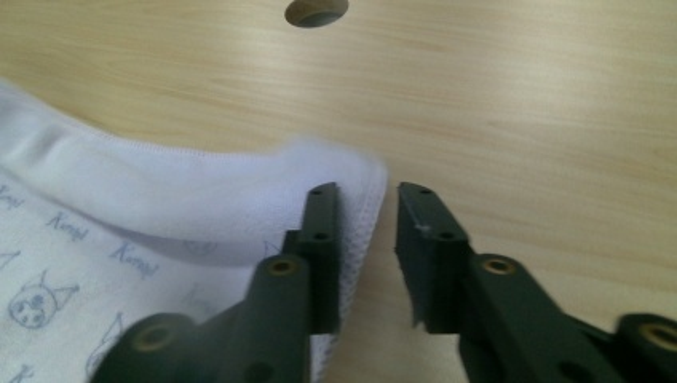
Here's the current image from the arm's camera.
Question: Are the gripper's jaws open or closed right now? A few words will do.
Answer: Partly open

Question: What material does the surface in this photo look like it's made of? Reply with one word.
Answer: Wood

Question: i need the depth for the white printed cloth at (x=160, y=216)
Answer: About 0.166 m.

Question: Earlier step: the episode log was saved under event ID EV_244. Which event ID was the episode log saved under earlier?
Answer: The episode log was saved under event ID EV_244.

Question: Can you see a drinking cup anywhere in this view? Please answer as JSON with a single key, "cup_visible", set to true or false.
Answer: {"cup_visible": false}

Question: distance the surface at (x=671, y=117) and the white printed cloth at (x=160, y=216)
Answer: About 0.252 m.

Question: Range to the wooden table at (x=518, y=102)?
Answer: About 0.186 m.

